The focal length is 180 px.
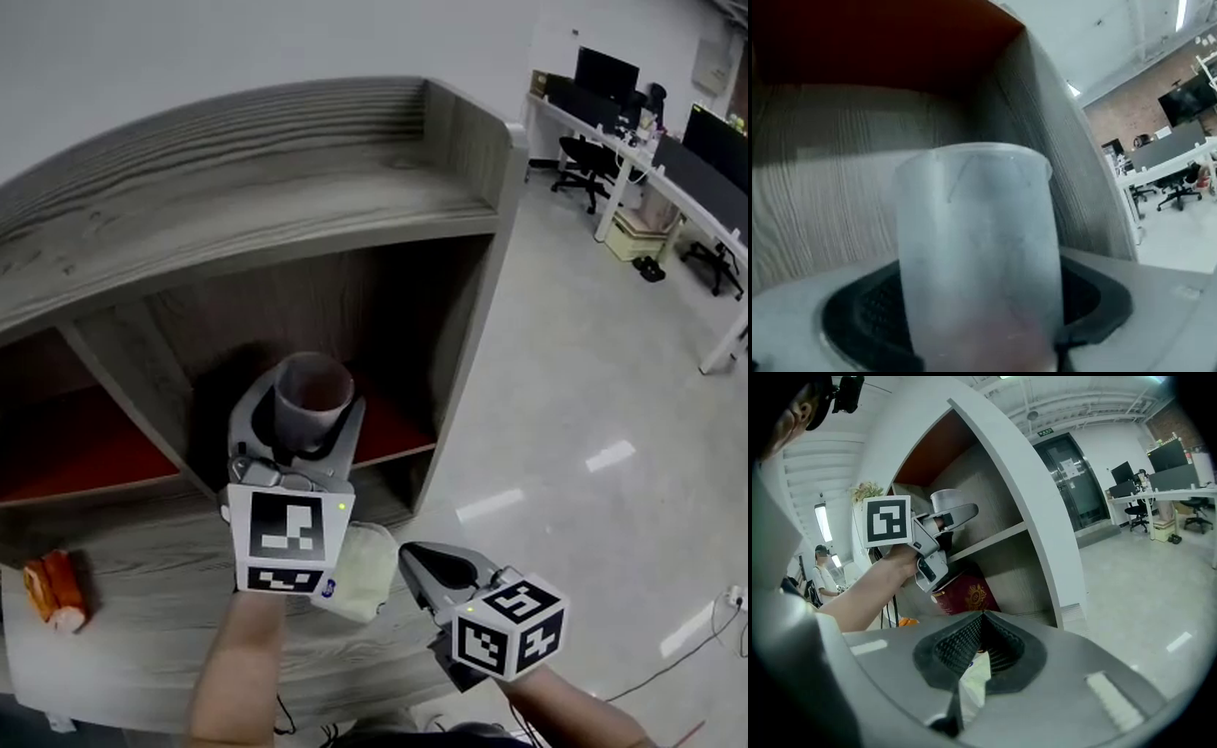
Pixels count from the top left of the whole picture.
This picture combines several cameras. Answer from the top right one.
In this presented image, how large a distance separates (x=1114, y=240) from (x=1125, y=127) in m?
4.817

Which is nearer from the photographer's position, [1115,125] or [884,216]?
[884,216]

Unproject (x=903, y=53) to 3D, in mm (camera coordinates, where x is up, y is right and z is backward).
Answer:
(129, -79, -134)

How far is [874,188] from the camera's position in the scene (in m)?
0.138

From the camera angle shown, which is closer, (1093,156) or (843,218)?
(843,218)

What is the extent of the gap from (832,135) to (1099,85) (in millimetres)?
5234

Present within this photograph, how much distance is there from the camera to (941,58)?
0.160 meters

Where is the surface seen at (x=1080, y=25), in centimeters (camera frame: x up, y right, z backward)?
(230.2, 146.9, -181.3)

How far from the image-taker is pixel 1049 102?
15.7 cm

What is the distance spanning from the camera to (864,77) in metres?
0.141

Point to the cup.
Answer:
[977, 255]

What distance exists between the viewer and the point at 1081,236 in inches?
6.39

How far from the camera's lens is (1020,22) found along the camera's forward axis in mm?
139

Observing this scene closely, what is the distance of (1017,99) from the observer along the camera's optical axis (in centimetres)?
17.9

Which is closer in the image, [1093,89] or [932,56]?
[932,56]

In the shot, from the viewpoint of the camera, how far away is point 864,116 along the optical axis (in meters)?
0.145

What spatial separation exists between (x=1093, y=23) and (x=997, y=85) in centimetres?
326.8

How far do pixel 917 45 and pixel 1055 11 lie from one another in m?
2.665
